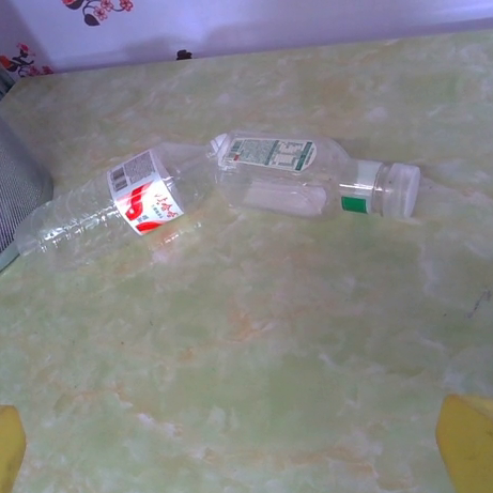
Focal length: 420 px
Q1. If the labelled bottle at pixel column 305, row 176 were picked up and set down at the red-and-white label, which way would it have moved across the image: left or right?
A1. left

Q2. Hey, can you tell me if the labelled bottle is wider than 100 mm? Reply YES or NO.
A2. NO

Q3. In this gripper camera view, is the red-and-white label too wide to fit between fingers that open to 40 mm? Reply YES or NO.
A3. YES

